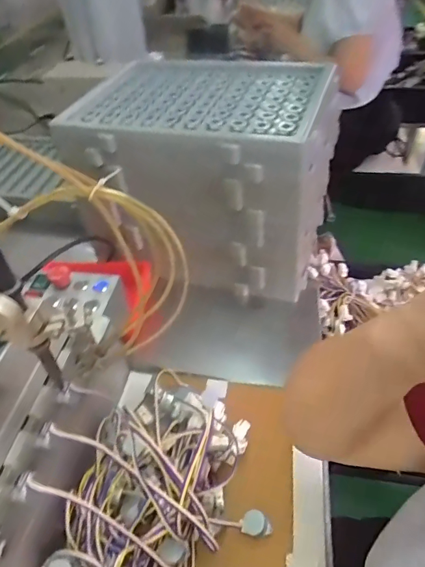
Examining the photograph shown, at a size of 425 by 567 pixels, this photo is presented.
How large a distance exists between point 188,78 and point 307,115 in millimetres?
221

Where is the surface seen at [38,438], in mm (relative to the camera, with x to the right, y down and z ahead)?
(-154, 137, 380)

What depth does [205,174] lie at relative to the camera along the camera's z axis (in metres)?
0.620

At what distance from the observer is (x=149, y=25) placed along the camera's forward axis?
1248 millimetres

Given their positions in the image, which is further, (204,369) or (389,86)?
(389,86)

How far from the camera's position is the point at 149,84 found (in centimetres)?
78.3

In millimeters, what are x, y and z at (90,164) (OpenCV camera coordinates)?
(-197, -191, 690)

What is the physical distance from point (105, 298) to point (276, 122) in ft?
1.164

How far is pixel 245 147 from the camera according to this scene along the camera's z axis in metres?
0.582

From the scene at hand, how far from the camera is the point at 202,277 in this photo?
776 mm

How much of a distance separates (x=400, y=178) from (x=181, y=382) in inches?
42.97

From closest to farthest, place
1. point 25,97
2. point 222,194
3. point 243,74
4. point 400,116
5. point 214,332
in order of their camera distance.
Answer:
point 222,194, point 243,74, point 214,332, point 25,97, point 400,116

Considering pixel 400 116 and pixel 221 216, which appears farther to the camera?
pixel 400 116

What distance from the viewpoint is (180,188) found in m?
0.657

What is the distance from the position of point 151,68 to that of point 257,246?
408mm

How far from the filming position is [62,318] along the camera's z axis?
348mm

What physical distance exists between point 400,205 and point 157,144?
3.240ft

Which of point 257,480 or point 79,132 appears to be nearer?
point 257,480

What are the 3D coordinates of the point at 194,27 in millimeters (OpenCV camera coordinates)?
(-48, -683, 1148)

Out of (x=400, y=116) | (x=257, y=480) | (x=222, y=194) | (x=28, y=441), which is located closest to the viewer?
(x=28, y=441)

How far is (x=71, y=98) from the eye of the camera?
1112 millimetres

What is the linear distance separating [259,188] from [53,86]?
78.0 centimetres

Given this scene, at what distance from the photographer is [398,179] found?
53.36 inches
